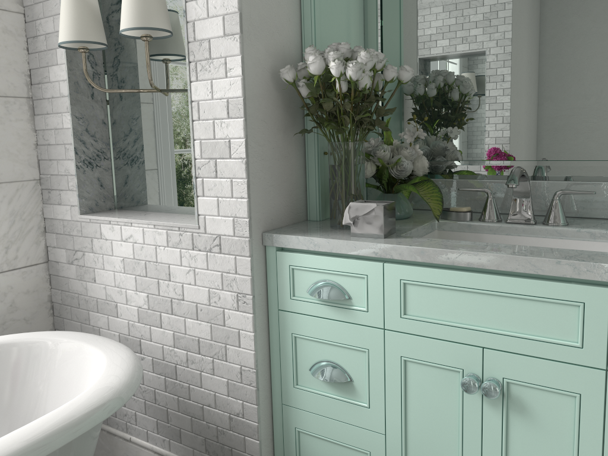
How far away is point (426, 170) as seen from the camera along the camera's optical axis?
6.61 feet

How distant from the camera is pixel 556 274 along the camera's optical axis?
134 centimetres

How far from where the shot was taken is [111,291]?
2224mm

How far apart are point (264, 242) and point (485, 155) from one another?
0.96 metres

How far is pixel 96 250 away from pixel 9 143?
1.98 ft

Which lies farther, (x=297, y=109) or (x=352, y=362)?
(x=297, y=109)

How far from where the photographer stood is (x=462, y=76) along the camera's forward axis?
2106 millimetres

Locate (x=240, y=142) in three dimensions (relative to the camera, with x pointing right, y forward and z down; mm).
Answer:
(-212, 1747, -211)

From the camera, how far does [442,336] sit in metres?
1.53

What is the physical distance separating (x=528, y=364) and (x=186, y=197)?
1401mm

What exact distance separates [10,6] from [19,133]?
1.77 feet

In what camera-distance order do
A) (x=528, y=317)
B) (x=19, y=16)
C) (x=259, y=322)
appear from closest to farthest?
(x=528, y=317), (x=259, y=322), (x=19, y=16)

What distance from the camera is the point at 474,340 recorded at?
4.85ft

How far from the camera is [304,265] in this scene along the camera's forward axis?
69.4 inches

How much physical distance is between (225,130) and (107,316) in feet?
3.47

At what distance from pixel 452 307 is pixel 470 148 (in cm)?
85

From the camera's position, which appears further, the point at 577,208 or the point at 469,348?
the point at 577,208

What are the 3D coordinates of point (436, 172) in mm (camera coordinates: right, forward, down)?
(553, 2200, -140)

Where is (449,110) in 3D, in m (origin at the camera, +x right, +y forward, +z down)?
(0.59, 2.15, -0.39)

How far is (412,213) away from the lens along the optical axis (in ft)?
6.73

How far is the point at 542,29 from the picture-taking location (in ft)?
6.34

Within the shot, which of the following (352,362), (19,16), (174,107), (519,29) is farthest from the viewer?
(19,16)

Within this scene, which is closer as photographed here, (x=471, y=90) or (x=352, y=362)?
(x=352, y=362)
